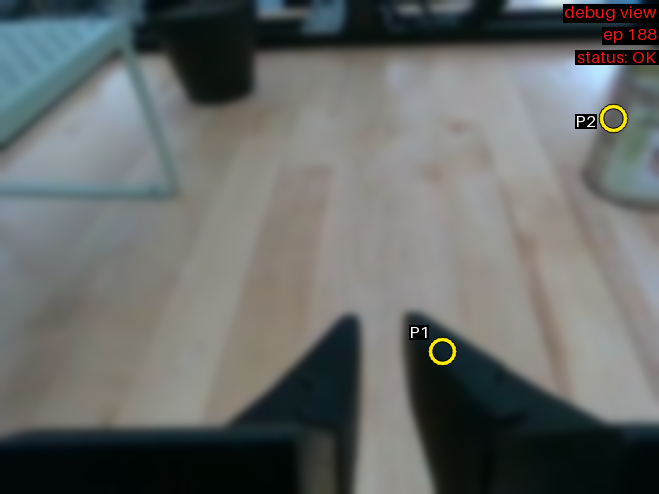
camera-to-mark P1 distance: 81 mm.
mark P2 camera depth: 315 mm.
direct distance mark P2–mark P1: 317 mm.
